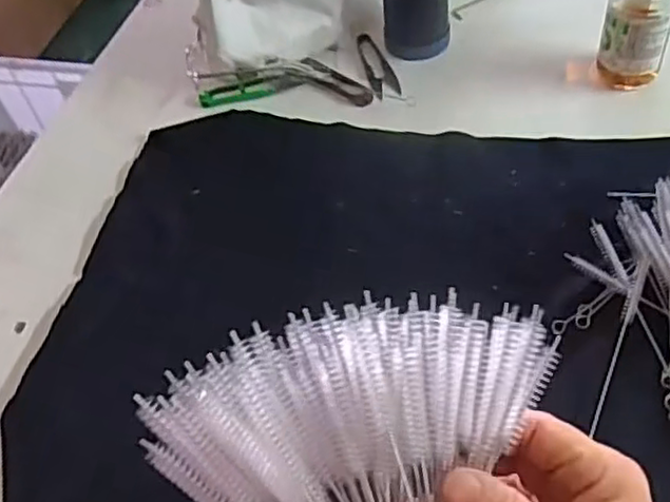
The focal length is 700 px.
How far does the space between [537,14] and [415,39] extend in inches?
5.72

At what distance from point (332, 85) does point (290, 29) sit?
0.068 metres

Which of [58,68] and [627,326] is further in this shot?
[58,68]

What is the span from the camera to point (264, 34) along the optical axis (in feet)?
2.258

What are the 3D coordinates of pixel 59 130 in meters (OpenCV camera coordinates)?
(-0.269, -0.118, 0.701)

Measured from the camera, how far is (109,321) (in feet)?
1.892

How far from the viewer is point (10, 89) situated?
1175 mm

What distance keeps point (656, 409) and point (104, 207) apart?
0.484m

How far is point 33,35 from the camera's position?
6.220 feet

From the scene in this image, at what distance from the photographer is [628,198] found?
56.3cm

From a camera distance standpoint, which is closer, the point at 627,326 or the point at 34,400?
the point at 627,326

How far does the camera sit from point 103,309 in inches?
22.93

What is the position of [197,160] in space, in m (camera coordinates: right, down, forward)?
(-0.128, -0.084, 0.663)

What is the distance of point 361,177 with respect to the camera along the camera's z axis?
0.637m

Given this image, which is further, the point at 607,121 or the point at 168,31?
the point at 168,31

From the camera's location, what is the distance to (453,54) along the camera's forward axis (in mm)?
727

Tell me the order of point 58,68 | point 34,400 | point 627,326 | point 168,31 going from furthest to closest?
point 58,68 → point 168,31 → point 34,400 → point 627,326

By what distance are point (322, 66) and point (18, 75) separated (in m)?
0.673

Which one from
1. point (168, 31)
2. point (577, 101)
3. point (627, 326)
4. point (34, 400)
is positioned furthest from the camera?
point (168, 31)

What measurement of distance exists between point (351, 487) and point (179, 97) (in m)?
0.540

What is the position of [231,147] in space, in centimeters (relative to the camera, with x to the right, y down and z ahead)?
(-9.8, -9.9, 67.1)

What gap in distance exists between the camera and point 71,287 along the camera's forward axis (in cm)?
59.5

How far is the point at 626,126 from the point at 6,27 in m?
1.668
